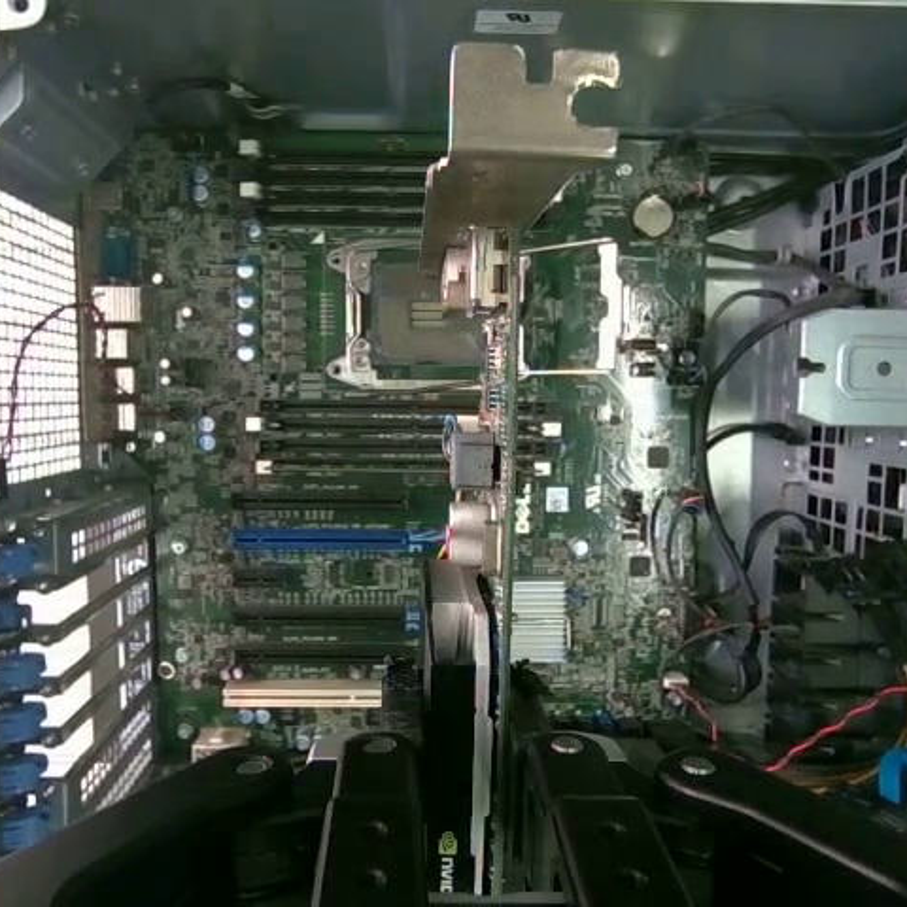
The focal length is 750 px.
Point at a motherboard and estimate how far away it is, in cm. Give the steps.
Location: (310, 373)
Edge pixels: (129, 442), (686, 442)
Apparent span = 686 - 129 = 557 px
Actual span ≈ 28.8 cm
Distance = focal length · actual span / apparent span = 750 · 28.8 / 557 = 38.8 cm
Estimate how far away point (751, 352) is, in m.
0.394
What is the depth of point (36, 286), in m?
0.302
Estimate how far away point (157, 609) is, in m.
0.394
